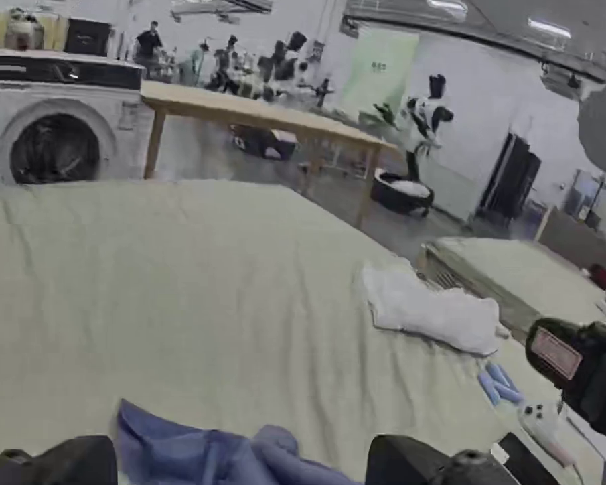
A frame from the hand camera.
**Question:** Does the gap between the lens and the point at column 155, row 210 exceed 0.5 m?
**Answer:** Yes.

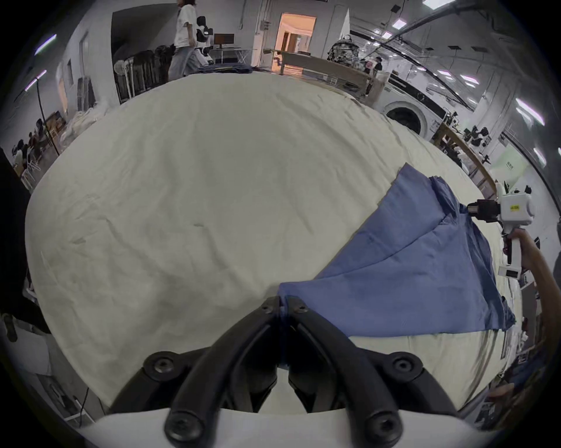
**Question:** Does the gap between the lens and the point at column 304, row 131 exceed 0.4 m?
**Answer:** No.

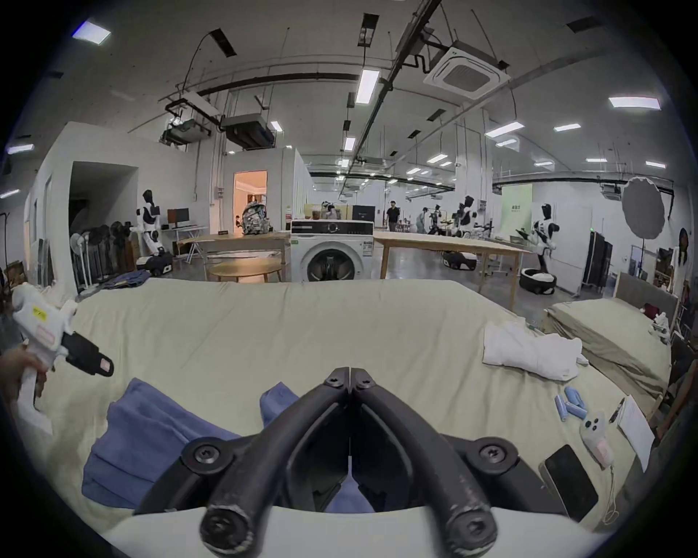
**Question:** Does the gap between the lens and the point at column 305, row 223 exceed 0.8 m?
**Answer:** Yes.

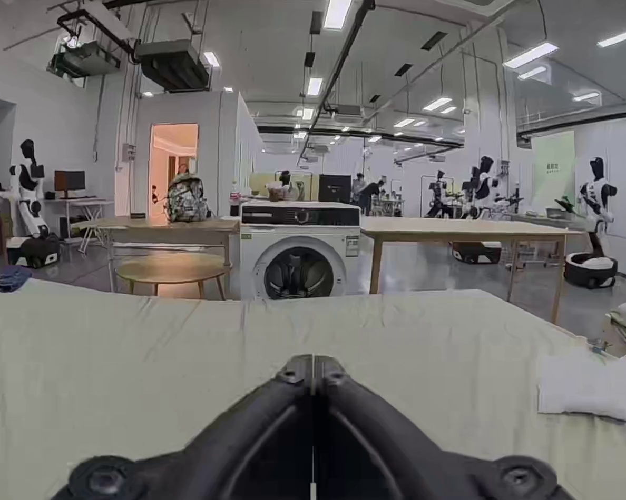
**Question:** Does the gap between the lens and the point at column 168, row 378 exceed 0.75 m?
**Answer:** No.

